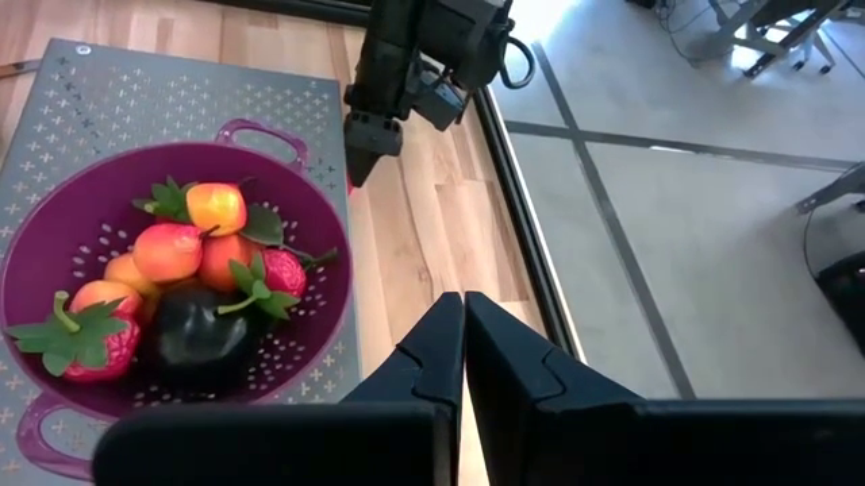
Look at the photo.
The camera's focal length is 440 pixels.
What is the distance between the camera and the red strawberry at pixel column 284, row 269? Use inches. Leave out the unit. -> 8.8
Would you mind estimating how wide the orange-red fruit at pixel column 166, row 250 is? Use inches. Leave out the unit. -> 1.3
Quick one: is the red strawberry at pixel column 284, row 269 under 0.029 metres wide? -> yes
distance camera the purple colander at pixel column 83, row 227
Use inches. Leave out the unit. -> 8.8
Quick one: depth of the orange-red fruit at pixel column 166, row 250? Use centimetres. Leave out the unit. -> 22.0
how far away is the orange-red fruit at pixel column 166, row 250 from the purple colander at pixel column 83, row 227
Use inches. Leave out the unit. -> 1.9
